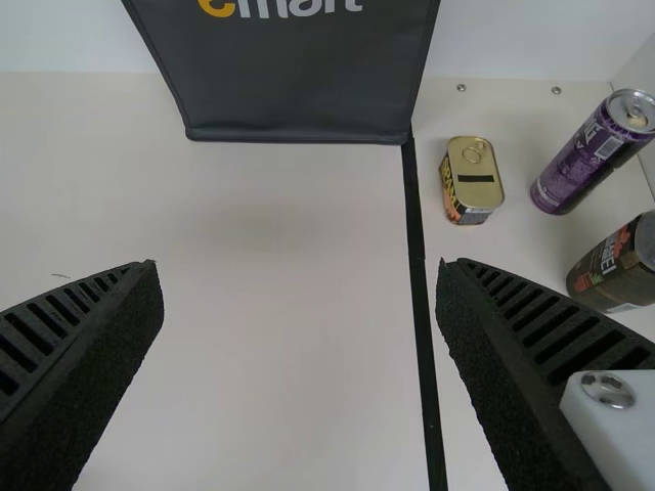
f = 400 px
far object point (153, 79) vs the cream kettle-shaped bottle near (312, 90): no cream kettle-shaped bottle in this image
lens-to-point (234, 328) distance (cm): 43.4
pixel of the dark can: (614, 269)
